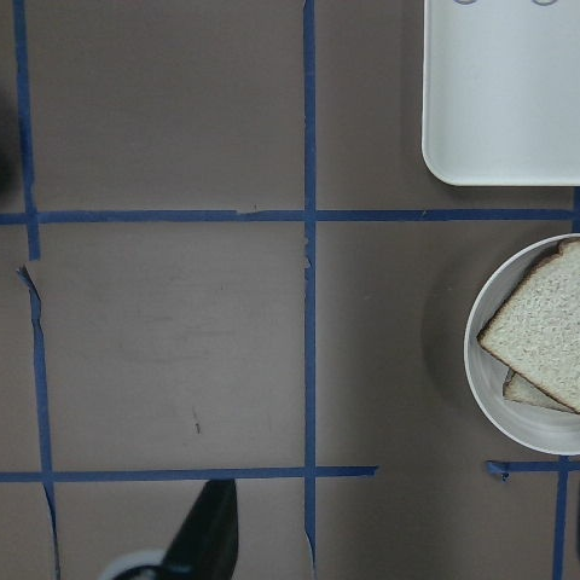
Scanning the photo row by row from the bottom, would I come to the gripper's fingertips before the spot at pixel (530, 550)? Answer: No.
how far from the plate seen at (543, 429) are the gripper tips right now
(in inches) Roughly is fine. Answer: It measures 15 in.
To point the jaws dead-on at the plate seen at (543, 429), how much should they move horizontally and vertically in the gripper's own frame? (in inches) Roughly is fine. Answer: It's 6 in to the right and 4 in down in the gripper's frame.
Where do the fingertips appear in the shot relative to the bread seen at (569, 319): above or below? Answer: In the shot, the fingertips are below the bread seen at (569, 319).
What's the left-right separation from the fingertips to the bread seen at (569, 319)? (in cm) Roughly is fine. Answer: 17 cm to the right, approximately.
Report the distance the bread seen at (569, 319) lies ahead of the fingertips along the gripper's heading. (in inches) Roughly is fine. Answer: 13 in from the fingertips.
